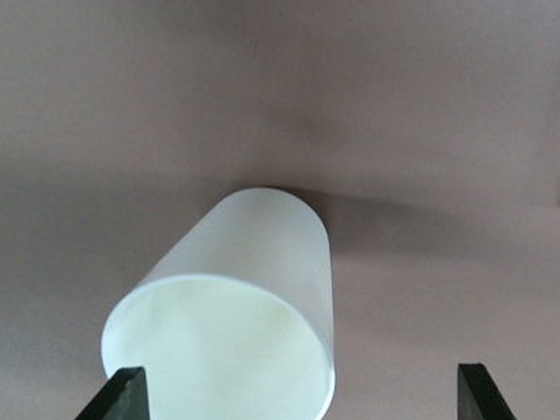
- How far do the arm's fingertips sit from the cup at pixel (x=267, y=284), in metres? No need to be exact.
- 0.03 metres.
